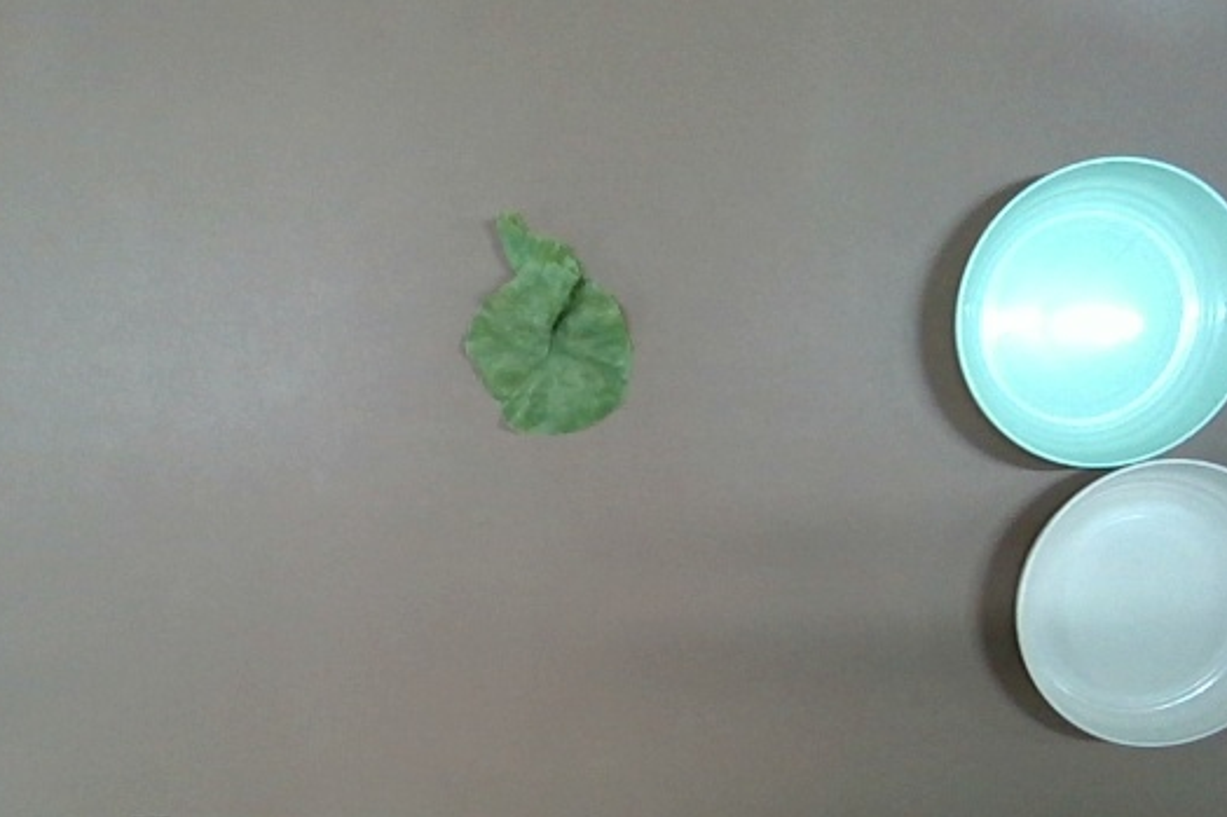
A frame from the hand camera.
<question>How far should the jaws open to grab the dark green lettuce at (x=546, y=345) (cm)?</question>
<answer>10.7 cm</answer>
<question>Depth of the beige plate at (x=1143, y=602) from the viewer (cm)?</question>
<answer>62.7 cm</answer>
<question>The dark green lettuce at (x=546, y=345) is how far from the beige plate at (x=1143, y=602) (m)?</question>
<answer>0.453 m</answer>
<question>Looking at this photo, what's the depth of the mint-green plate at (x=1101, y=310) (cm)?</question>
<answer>60.6 cm</answer>
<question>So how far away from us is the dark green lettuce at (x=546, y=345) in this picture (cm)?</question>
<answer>60.7 cm</answer>
